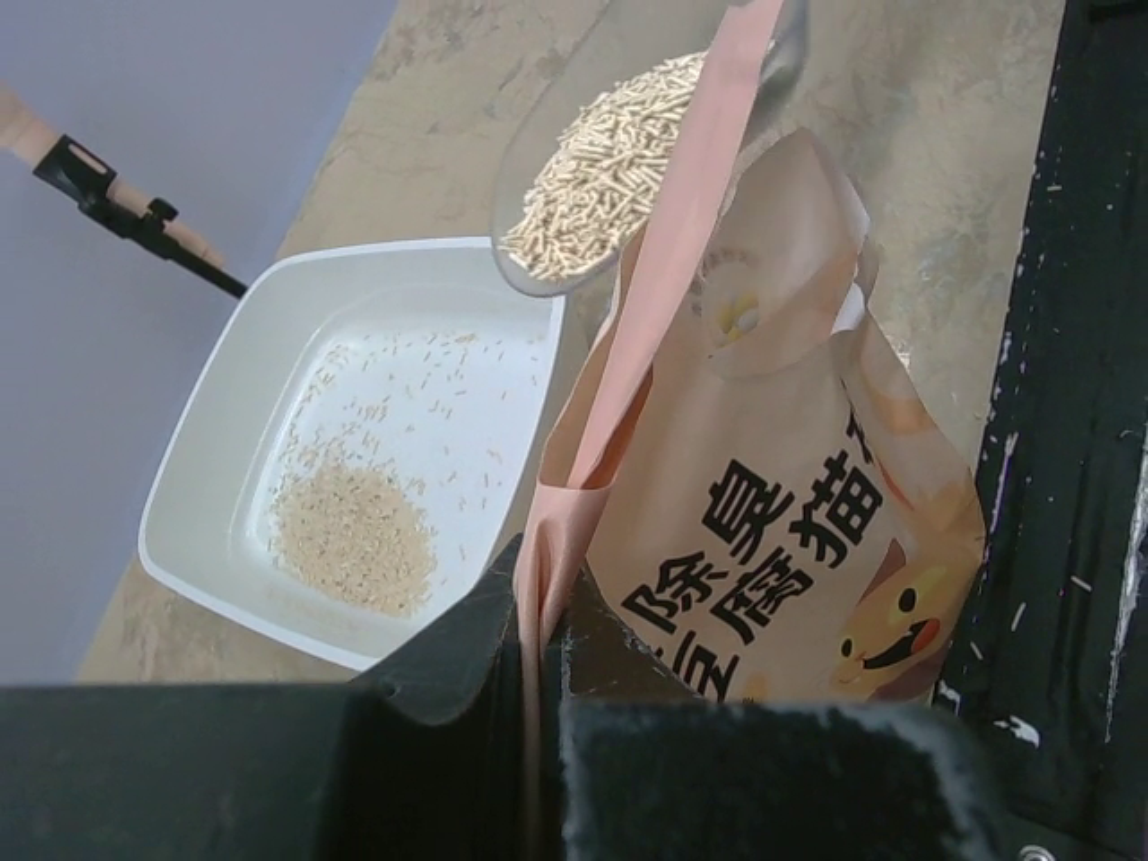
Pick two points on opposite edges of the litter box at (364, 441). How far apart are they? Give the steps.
Actual size ≈ 27.6 cm
Opposite edges: (274, 637), (459, 239)
Apparent size = √((459 - 274)² + (637 - 239)²) = 439 px
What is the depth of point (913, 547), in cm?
22.4
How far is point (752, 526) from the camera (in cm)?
17.0
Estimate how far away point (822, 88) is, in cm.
46.6
